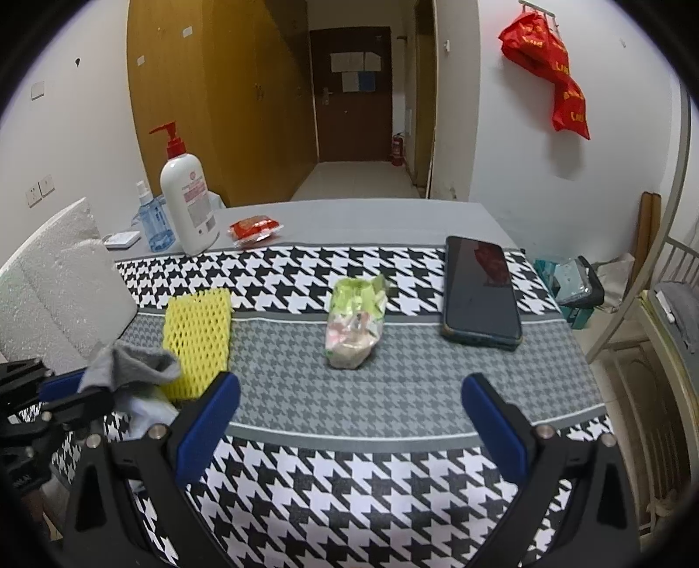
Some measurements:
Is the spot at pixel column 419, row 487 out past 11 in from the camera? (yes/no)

no

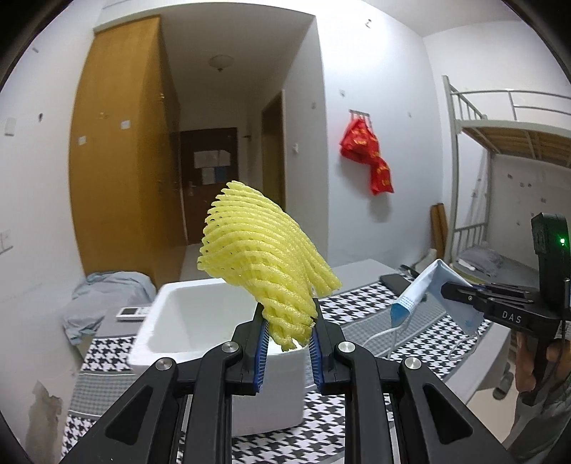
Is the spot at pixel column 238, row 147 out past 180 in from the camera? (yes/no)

no

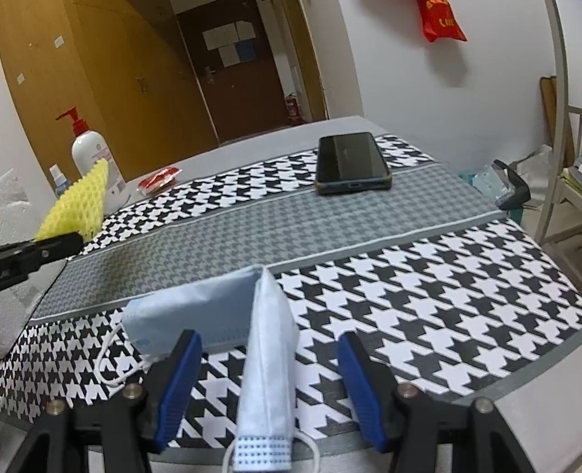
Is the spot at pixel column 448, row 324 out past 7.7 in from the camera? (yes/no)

no

